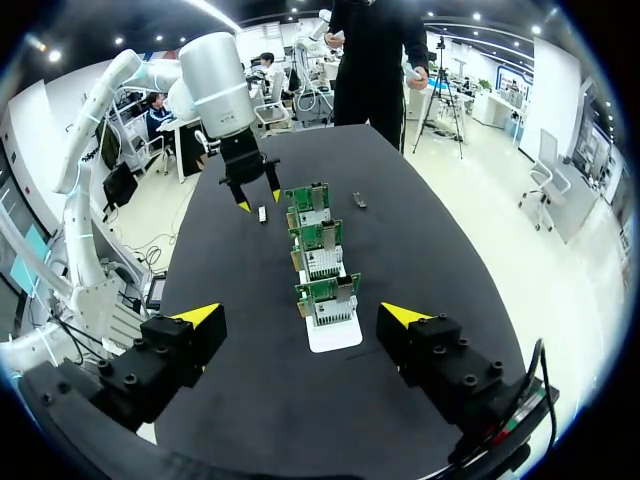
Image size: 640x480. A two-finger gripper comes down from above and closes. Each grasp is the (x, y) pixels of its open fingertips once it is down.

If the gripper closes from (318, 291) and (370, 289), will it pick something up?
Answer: No

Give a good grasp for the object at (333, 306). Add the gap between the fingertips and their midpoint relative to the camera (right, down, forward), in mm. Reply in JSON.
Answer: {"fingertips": [[291, 295], [366, 286]], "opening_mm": 79, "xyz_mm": [22, 61, 215]}

